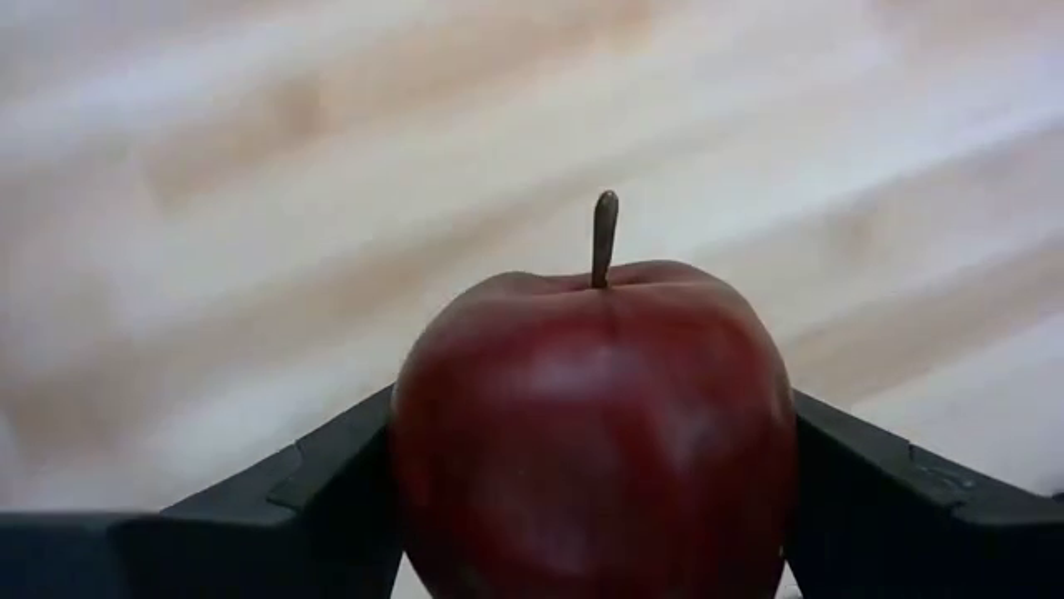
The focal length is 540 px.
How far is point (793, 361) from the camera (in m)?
0.211
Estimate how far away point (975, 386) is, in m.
0.210
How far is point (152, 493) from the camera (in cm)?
21.1
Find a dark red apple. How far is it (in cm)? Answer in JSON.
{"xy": [596, 451], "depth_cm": 6.9}
